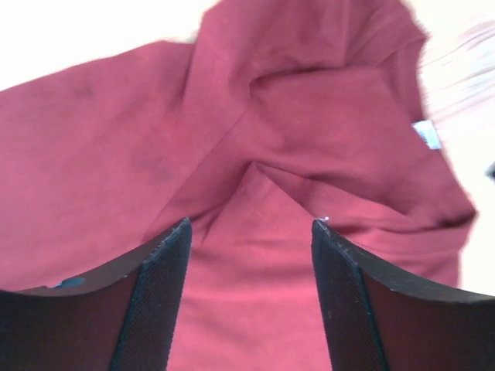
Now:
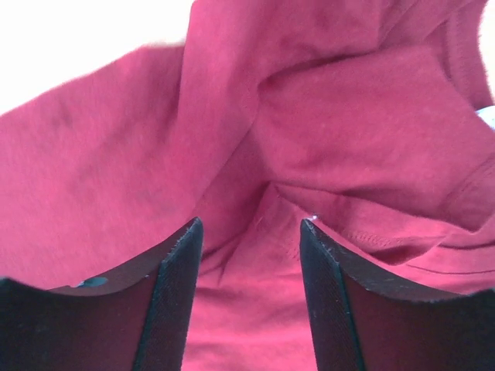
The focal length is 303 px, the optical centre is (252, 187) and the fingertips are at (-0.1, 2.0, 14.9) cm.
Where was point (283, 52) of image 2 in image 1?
[272, 59]
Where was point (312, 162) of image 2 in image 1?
[287, 149]
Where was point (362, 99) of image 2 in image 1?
[329, 104]
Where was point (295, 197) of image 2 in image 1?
[271, 176]
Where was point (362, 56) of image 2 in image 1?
[331, 70]
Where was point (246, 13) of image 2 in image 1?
[246, 26]
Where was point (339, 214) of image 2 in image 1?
[305, 192]
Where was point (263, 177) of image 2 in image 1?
[247, 156]
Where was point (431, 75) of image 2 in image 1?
[382, 92]
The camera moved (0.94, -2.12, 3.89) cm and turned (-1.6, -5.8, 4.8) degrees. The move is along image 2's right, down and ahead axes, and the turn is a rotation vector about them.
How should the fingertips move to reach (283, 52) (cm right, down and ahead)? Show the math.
In image 1: (272, 59)
Lens distortion: small
Without the rotation = (272, 59) rotated by (1.6, 5.8, -4.8) degrees = (292, 45)
Parallax in x = 292 − 283 = 9 px, too small to triangulate
Depth by eye ≈ 15.7 cm
Right of the camera = (x − centre x) × depth ÷ focal length = (283 − 252) × 15.7 ÷ 303 = 1.6 cm
Down from the camera = (y − centre y) × depth ÷ focal length = (52 − 187) × 15.7 ÷ 303 = -7.0 cm
From the fingertips = (right, down, depth) − fingertips = (1.6, -7.0, 15.7) − (-0.1, 2.0, 14.9) = (1.7, -9.0, 0.8) cm
Between the fingers? no
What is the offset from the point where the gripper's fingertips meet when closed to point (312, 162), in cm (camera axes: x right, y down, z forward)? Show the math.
In image 1: (287, 149)
Lens distortion: small
Without the rotation = (287, 149) rotated by (1.6, 5.8, -4.8) degrees = (315, 136)
Parallax in y = 136 − 162 = -26 px
Pixels from centre = 136 − 187 = -51 px
Depth = (focal length × move down − pixels from centre × move ahead) ÷ parallax = (303 × (-2.12) − (-51) × 3.89) ÷ (-26) = (-642.36 − (-198.39)) ÷ (-26) = -443.97 ÷ (-26) = 17.1 cm
Right of the camera = (x − centre x) × depth ÷ focal length = (312 − 252) × 17.1 ÷ 303 = 3.4 cm
Down from the camera = (y − centre y) × depth ÷ focal length = (162 − 187) × 17.1 ÷ 303 = -1.4 cm
From the fingertips = (right, down, depth) − fingertips = (3.4, -1.4, 17.1) − (-0.1, 2.0, 14.9) = (3.5, -3.4, 2.2) cm
Between the fingers? no
